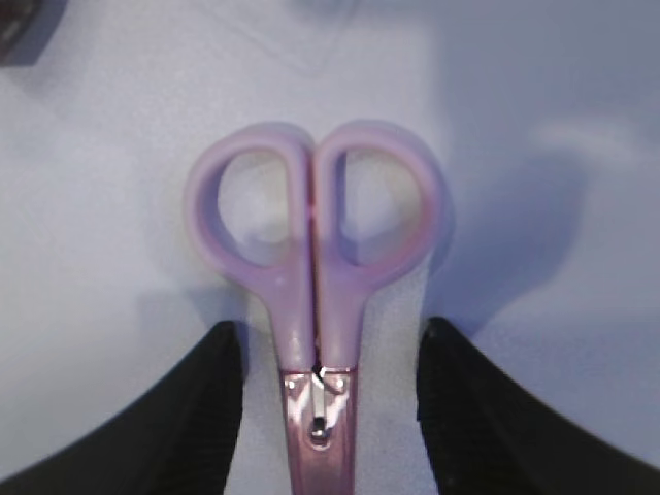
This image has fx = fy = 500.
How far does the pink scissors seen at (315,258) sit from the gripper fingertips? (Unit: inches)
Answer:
0.9 inches
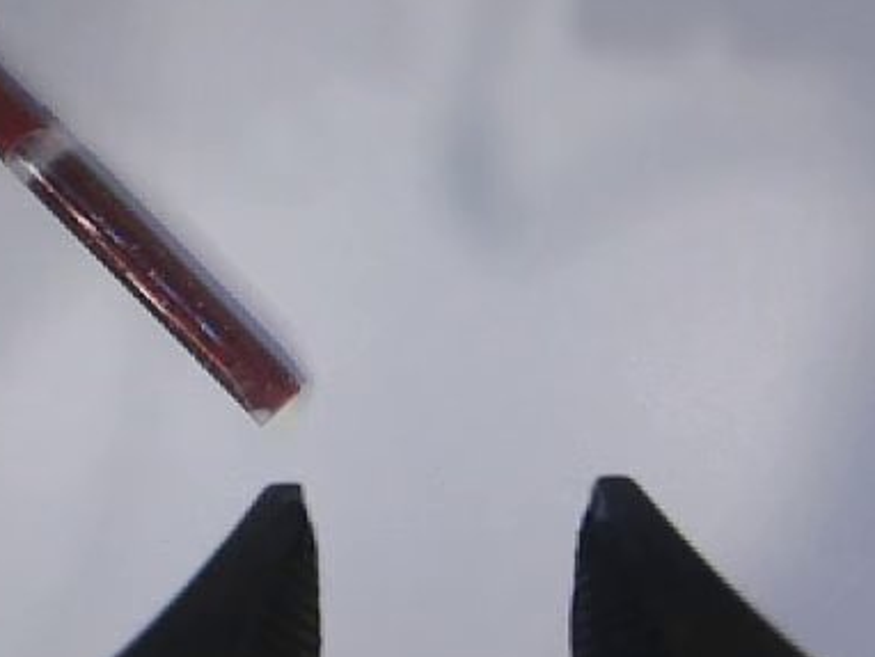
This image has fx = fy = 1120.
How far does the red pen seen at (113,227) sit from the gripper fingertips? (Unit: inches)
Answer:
7.8 inches
